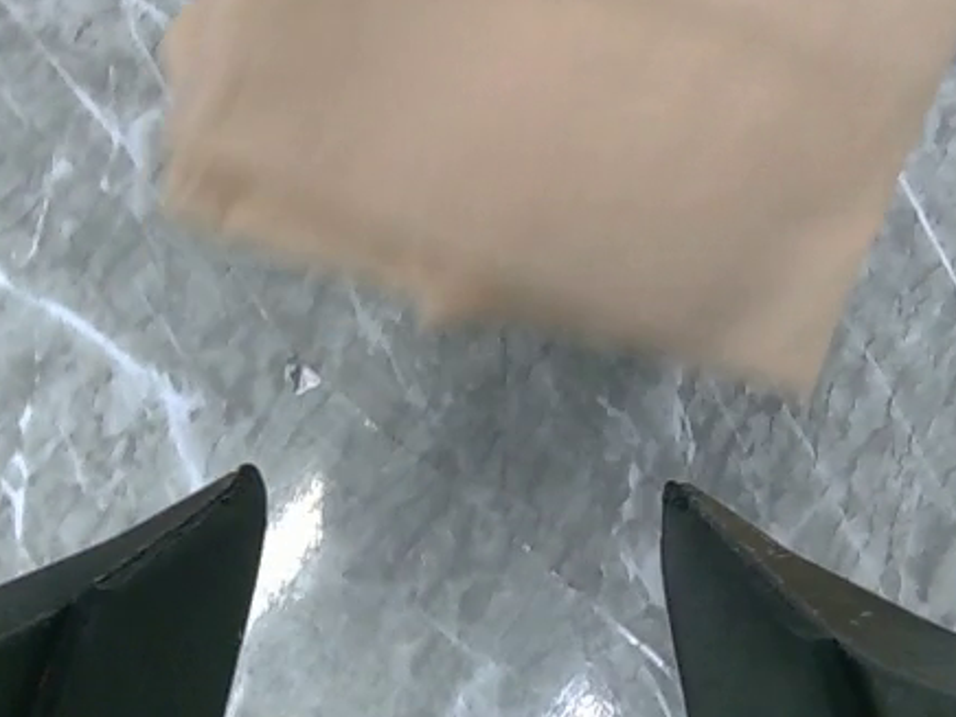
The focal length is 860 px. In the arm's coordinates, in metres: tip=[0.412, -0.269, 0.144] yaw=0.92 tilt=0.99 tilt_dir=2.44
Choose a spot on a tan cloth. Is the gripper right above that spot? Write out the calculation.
Tan cloth: pixel (397, 16)
Going straight down, the gripper lands at: (451, 495)
Gap right in the picture ≈ -0.019 m
Gap up in the picture ≈ 0.147 m
Picture right, in the arm's axes = (cos(yaw), sin(yaw)) = (cos(0.92), sin(0.92)) = (0.606, 0.796)
Picture up, in the arm's axes = (-sin(yaw), cos(yaw)) = (-0.796, 0.606)
Move = gap right × picture right + gap up × picture up = -0.019 × (0.606, 0.796) + 0.147 × (-0.796, 0.606) = (-0.129, 0.074) m
New position = tip + move = (0.412, -0.269) + (-0.129, 0.074) = (0.283, -0.195) m
Length of the move = √((-0.129)² + 0.074²) = 0.149 m
Lined up (within 0.02 m)? 0.149 ≥ 0.02, so no
